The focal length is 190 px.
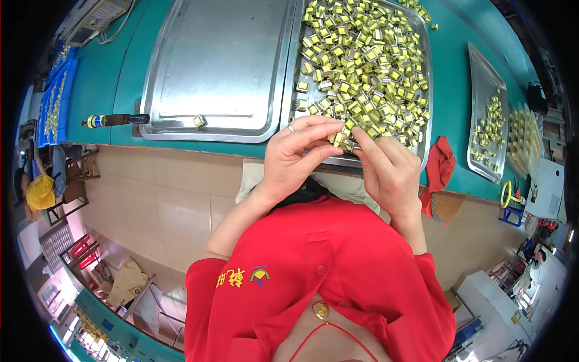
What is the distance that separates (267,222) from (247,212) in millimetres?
42

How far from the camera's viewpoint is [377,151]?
196 mm

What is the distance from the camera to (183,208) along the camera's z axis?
109.2cm

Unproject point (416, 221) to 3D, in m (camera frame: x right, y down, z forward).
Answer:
(0.186, 0.059, 0.236)

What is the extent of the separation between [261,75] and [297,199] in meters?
0.24

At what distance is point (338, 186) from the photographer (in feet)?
1.51

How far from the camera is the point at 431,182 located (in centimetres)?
32.9

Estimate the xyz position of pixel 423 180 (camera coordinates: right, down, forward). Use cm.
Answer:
(28.1, -0.7, 33.6)

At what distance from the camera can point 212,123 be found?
0.30 m

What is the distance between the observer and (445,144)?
0.30 meters

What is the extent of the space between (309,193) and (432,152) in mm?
288

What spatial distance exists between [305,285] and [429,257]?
0.892ft

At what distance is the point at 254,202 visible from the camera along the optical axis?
0.26m

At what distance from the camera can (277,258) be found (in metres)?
0.20

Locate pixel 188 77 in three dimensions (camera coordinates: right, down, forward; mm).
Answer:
(-203, -200, 264)

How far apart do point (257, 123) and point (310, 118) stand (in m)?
0.12

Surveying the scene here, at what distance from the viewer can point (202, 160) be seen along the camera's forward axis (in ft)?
3.25
